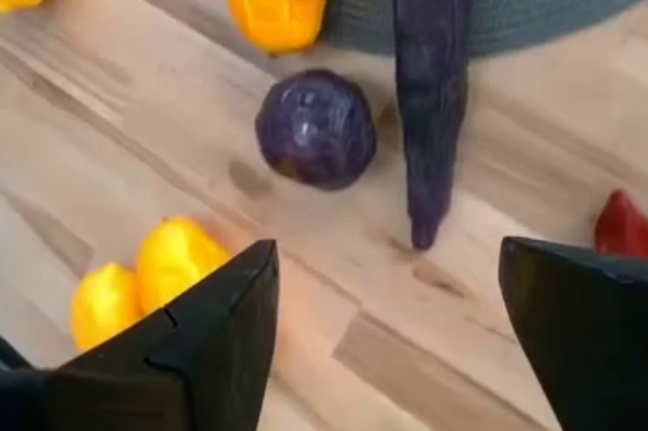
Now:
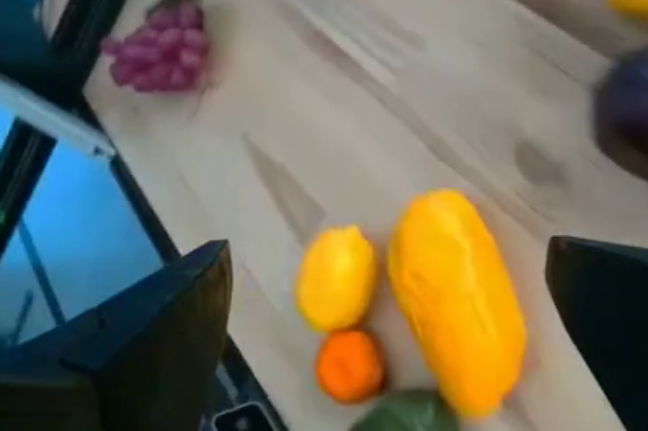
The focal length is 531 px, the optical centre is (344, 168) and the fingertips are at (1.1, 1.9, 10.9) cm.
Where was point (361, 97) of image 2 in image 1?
[95, 135]
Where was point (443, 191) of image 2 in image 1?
[171, 221]
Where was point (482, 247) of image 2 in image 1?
[208, 265]
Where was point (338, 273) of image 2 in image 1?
[103, 309]
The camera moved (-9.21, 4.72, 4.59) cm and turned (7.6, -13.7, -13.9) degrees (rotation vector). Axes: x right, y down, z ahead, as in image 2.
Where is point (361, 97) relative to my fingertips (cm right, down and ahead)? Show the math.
Match in image 1: (95, 135)
Lens distortion: small
Corrected for the turn = (95, 135) rotated by (-7.6, 13.7, 13.9) degrees = (242, 165)
Disparity in x = 242 - 361 = -119 px
Pixels from centre = 242 - 344 = -102 px
Depth = (focal length * move right - pixels from centre * move ahead) / disparity = (531 * (-9.21) - (-102) * 4.59) / (-119) = (-4890.51 - (-468.18)) / (-119) = -4422.33 / (-119) = 37.2 cm
Right of the camera = (x - centre x) * depth / focal length = (361 - 344) * 37.2 / 531 = 1.2 cm
Down from the camera = (y - centre y) * depth / focal length = (97 - 168) * 37.2 / 531 = -5.0 cm
Offset = (right, down, depth) - fingertips = (1.2, -5.0, 37.2) - (1.1, 1.9, 10.9) = (0.1, -6.9, 26.3) cm
Would closing now pinch that exact spot? no
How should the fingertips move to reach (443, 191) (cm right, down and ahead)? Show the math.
Match in image 1: (171, 221)
Lens distortion: small
Corrected for the turn = (171, 221) rotated by (-7.6, 13.7, 13.9) degrees = (285, 262)
Disparity in x = 285 - 443 = -158 px
Pixels from centre = 285 - 344 = -59 px
Depth = (focal length * move right - pixels from centre * move ahead) / disparity = (531 * (-9.21) - (-59) * 4.59) / (-158) = (-4890.51 - (-270.81)) / (-158) = -4619.7 / (-158) = 29.2 cm
Right of the camera = (x - centre x) * depth / focal length = (443 - 344) * 29.2 / 531 = 5.4 cm
Down from the camera = (y - centre y) * depth / focal length = (191 - 168) * 29.2 / 531 = 1.3 cm
Offset = (right, down, depth) - fingertips = (5.4, 1.3, 29.2) - (1.1, 1.9, 10.9) = (4.3, -0.6, 18.3) cm
Would closing now pinch that exact spot? no
